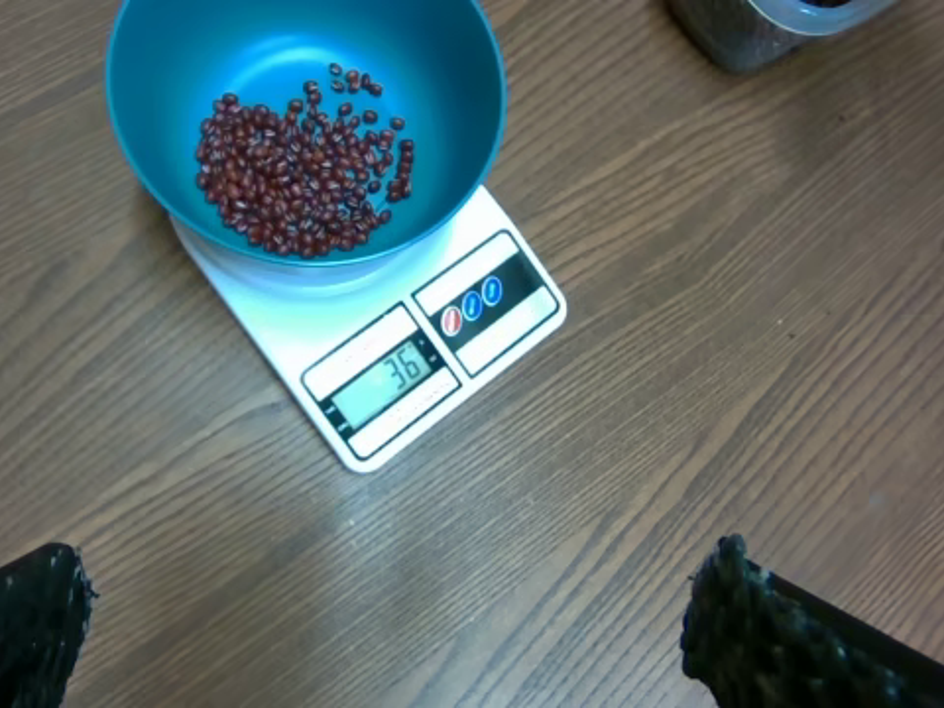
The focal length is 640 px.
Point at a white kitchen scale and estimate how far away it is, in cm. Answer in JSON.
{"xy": [386, 335], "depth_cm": 33.1}
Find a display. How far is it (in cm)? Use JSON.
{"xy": [404, 370], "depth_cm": 33.1}
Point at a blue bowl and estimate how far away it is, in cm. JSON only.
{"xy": [197, 50], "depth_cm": 30.5}
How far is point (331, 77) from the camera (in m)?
0.332
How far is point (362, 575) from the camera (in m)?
0.326
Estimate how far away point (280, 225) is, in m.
0.310
